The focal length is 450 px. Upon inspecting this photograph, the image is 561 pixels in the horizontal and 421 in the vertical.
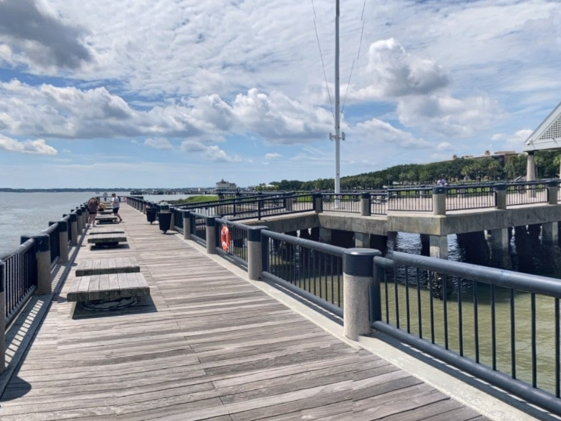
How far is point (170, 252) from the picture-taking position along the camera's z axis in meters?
14.1

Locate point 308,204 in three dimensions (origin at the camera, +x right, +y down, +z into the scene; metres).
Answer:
(1.57, -0.31, 26.32)

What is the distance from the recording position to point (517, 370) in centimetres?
924

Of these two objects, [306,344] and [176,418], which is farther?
[306,344]

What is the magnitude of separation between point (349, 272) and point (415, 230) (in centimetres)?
1359

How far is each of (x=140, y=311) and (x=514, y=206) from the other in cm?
1977

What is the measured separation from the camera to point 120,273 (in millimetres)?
7997

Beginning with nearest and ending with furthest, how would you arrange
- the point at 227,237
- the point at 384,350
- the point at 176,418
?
1. the point at 176,418
2. the point at 384,350
3. the point at 227,237

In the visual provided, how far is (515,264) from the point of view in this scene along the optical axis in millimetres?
24133

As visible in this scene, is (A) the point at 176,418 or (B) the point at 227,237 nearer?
(A) the point at 176,418

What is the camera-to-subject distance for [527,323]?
13.0 metres

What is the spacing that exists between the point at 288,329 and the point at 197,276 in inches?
171

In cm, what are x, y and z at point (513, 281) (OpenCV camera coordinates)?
(189, 58, 386)

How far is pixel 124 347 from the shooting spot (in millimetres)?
5384

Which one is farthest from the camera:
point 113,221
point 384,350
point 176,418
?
point 113,221

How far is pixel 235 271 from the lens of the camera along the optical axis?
10.5 metres

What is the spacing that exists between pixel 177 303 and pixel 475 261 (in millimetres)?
19552

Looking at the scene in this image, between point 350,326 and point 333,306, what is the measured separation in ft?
2.59

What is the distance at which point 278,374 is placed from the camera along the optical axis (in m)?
4.58

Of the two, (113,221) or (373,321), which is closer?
(373,321)

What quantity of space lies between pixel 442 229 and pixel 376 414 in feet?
48.2

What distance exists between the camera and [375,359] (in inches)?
197

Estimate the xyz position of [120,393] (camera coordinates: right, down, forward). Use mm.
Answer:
(-1474, 1690, 4098)
